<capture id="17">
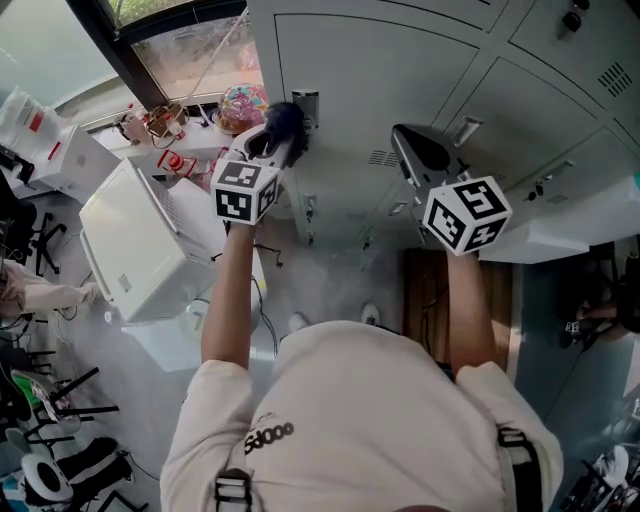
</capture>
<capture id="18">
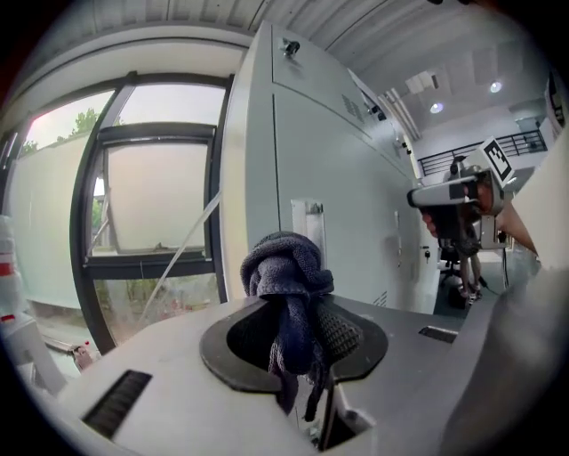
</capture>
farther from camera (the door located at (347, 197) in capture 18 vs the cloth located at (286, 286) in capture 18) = door
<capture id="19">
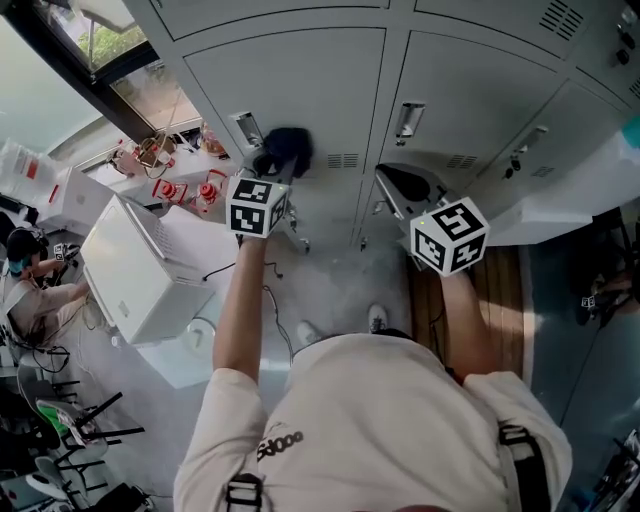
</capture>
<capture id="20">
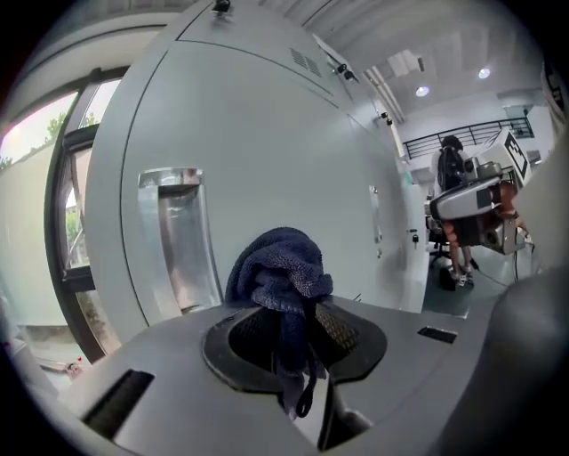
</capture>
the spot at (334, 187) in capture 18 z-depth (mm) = 164
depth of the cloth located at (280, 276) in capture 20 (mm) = 89
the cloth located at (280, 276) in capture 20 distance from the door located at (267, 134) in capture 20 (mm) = 121
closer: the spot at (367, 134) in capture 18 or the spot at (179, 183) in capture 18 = spot at (367, 134) in capture 18
